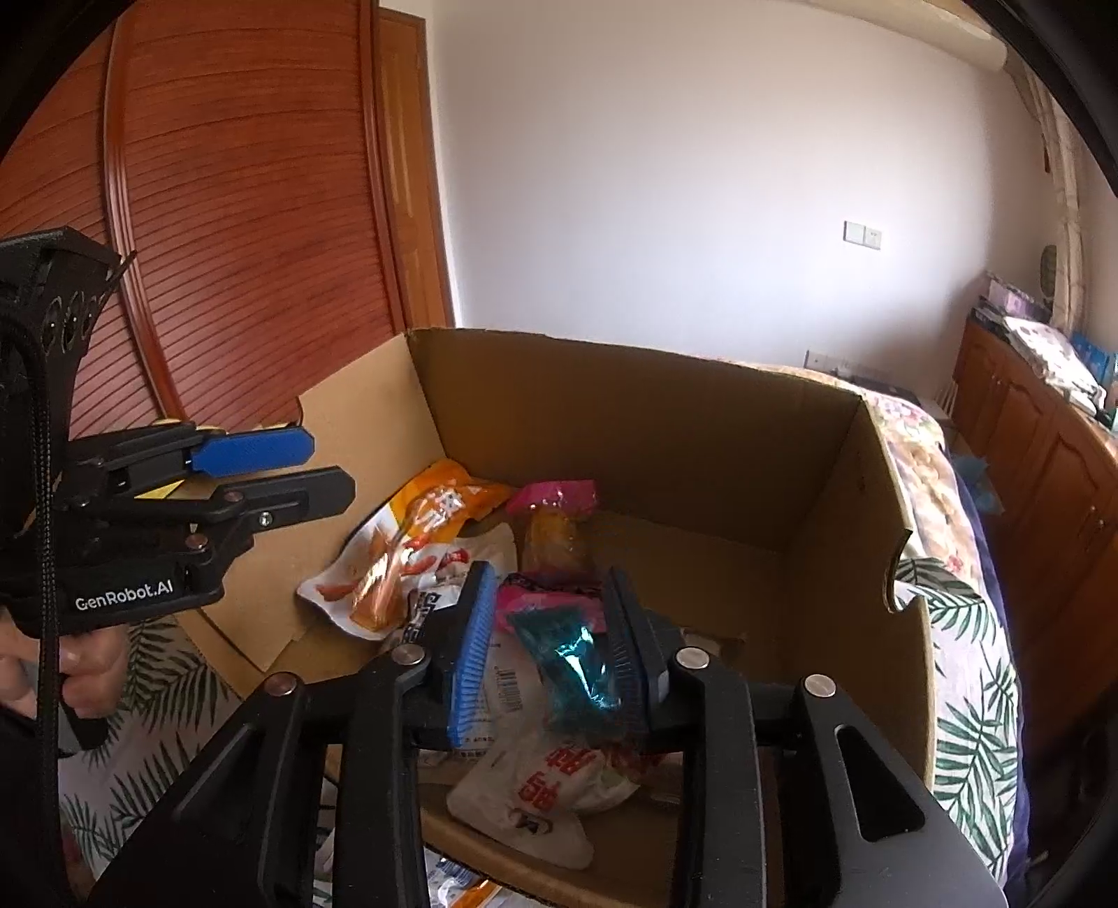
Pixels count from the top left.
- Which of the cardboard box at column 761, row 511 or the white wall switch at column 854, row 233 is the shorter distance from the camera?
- the cardboard box
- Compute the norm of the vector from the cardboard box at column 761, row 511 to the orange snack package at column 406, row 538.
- approximately 0.232 metres
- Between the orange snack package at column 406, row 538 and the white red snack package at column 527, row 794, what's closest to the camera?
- the white red snack package
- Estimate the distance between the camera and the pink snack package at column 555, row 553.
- approximately 0.240 metres
